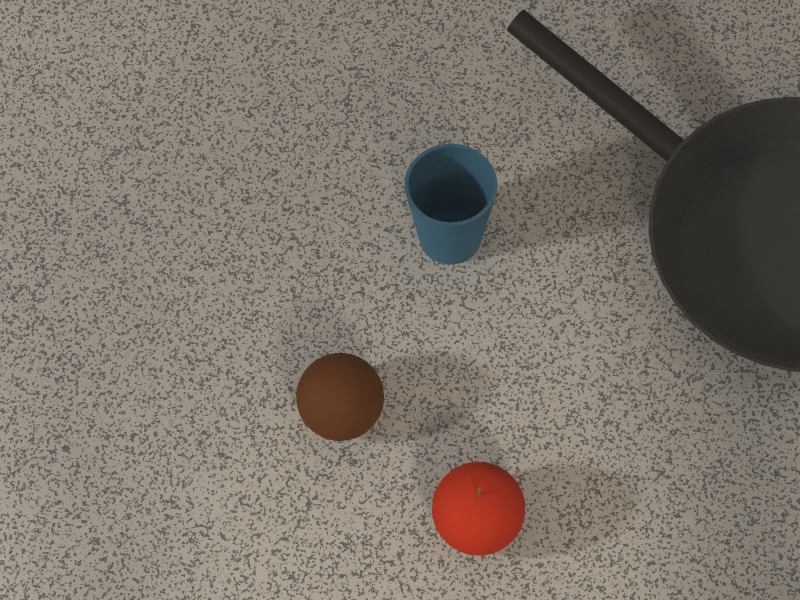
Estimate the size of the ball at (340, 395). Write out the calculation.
Actual span ≈ 6.5 cm
Endpoints: (340, 353), (340, 440)
Span in pixels = 440 - 353 = 87 px
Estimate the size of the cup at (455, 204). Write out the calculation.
Actual span ≈ 7.0 cm
Endpoints: (405, 189), (488, 215)
Span in pixels = √((488 - 405)² + (215 - 189)²) = 87 px
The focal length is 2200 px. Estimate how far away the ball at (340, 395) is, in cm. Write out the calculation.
Depth = focal length · actual span / span in pixels = 2200 · 6.5 / 87 = 164.4 cm
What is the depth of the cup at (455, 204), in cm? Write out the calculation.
Depth = focal length · actual span / span in pixels = 2200 · 7.0 / 87 = 177.0 cm
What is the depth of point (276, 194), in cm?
177.6
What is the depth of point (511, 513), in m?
1.600
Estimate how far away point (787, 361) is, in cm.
169.6
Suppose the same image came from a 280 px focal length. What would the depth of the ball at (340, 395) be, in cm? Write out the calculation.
Depth = focal length · actual span / span in pixels = 280 · 6.5 / 87 = 20.9 cm
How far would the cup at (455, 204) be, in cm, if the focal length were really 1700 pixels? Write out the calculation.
Depth = focal length · actual span / span in pixels = 1700 · 7.0 / 87 = 136.8 cm
